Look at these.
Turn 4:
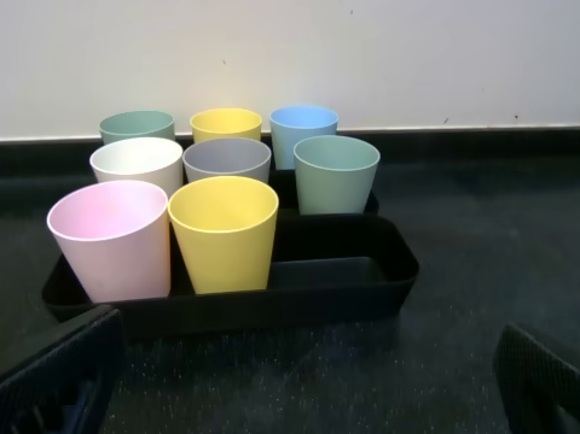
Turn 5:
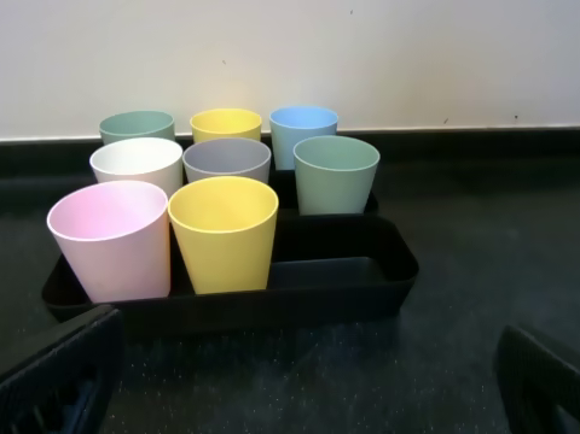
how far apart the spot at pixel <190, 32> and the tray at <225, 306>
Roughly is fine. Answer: 0.32 m
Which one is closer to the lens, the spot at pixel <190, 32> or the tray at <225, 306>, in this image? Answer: the tray at <225, 306>
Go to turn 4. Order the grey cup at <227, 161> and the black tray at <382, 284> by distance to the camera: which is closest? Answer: the black tray
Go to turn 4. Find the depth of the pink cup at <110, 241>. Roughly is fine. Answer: 0.24 m
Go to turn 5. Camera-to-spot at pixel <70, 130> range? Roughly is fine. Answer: 0.48 m
